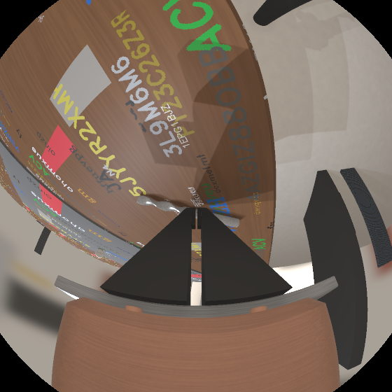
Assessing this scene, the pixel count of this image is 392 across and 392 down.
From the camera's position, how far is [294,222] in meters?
1.658

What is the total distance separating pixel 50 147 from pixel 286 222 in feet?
6.819

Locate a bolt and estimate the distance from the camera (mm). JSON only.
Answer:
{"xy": [99, 252], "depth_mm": 300}

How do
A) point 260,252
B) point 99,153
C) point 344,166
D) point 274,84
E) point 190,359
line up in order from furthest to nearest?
1. point 344,166
2. point 274,84
3. point 260,252
4. point 99,153
5. point 190,359

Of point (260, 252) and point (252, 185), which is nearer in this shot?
point (252, 185)

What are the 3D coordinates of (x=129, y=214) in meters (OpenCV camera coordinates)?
(-0.060, 0.017, 0.125)

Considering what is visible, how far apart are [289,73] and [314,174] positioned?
879 mm

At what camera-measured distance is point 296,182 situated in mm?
1149

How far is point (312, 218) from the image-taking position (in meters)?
1.233

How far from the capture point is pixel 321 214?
3.317 feet

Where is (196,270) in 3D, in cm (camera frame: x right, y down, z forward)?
(0.1, 15.6, 28.5)

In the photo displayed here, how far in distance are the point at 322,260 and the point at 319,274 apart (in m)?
0.177

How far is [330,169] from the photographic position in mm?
936

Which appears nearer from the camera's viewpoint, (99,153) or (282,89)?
(99,153)

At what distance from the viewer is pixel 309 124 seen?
722 mm

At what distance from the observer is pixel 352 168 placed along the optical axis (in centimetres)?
83.1

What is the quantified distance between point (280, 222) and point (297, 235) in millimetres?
632

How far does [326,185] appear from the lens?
876 millimetres
